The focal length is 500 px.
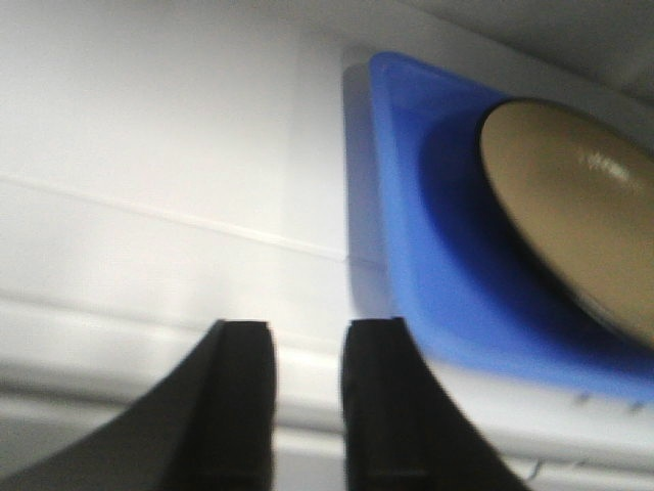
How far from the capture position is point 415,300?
24.9 cm

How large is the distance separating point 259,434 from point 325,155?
0.934 feet

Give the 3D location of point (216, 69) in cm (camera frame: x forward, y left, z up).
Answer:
(36.9, 7.2, 11.3)

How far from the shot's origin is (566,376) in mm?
264

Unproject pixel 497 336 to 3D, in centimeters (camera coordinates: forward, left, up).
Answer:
(29.4, -10.5, -6.4)

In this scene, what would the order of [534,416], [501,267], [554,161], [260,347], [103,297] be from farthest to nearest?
[554,161] > [501,267] > [534,416] > [103,297] > [260,347]

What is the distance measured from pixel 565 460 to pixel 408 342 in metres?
0.272

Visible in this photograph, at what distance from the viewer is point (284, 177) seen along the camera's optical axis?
1.055 ft

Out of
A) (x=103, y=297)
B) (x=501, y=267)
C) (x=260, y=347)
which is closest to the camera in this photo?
(x=260, y=347)

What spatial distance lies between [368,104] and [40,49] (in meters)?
0.229

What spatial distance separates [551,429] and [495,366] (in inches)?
2.52

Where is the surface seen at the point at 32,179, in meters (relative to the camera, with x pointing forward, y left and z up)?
(0.255, 0.141, 0.023)

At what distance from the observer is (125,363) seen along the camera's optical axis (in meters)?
0.218

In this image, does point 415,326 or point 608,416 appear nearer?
point 415,326

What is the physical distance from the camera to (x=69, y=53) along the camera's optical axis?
323 millimetres

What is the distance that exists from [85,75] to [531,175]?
315mm

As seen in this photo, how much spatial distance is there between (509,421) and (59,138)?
0.285 metres

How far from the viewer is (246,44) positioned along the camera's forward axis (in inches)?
15.92

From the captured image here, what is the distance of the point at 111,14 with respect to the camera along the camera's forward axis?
36.4 centimetres

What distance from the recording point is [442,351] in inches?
9.54

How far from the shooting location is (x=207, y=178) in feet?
0.981

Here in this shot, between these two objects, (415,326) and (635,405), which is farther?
(635,405)
